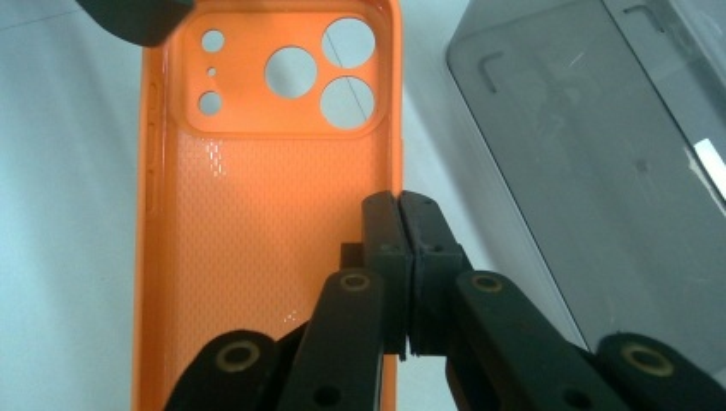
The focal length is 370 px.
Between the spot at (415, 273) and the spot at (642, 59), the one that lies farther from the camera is the spot at (642, 59).
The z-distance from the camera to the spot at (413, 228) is 0.079 m.
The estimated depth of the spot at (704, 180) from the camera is 0.218 m.
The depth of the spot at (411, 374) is 0.182 m.
